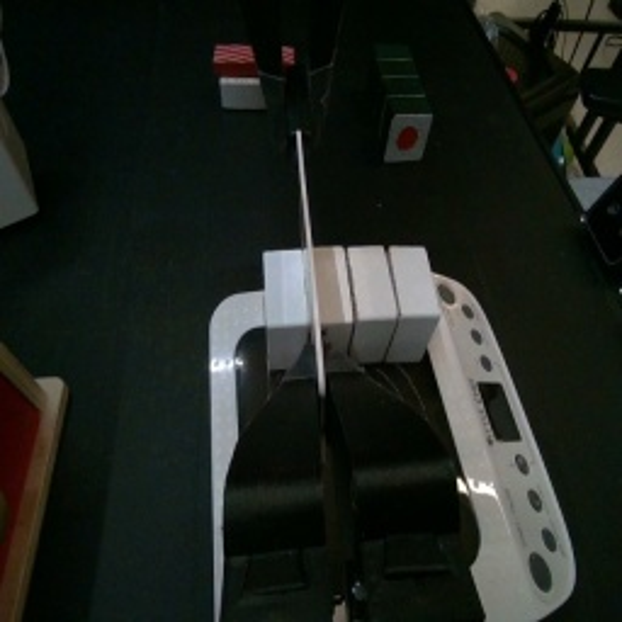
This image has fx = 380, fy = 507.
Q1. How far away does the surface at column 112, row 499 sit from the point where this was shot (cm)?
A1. about 21.1 cm

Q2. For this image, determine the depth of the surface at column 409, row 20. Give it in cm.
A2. about 48.8 cm

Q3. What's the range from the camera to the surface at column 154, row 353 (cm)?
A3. about 25.1 cm

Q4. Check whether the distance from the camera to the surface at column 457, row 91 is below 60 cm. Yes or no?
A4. yes

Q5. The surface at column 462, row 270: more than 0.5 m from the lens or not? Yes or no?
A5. no

